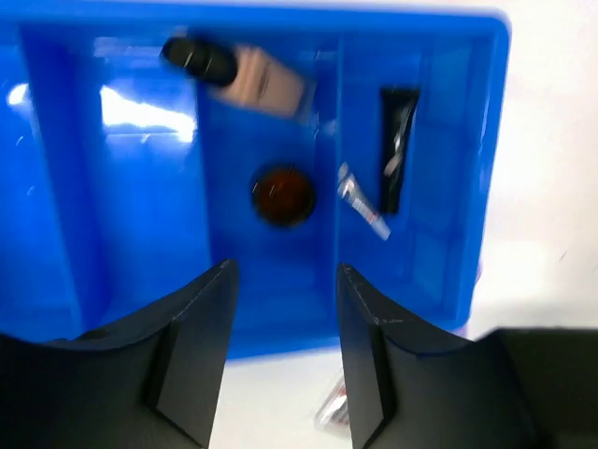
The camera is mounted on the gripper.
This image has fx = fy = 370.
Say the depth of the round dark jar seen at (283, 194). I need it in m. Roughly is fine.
Close to 0.25 metres.
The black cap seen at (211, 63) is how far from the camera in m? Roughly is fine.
About 0.18 metres.
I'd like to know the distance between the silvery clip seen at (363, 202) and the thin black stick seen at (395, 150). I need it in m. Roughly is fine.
Somewhere around 0.05 metres.
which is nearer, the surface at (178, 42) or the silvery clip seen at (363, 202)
It looks like the surface at (178, 42) is nearer.
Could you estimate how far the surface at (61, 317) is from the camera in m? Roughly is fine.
About 0.27 metres.
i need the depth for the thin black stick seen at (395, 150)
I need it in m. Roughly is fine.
It's roughly 0.28 metres from the lens.
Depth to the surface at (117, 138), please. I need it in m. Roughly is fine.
That's 0.25 metres.
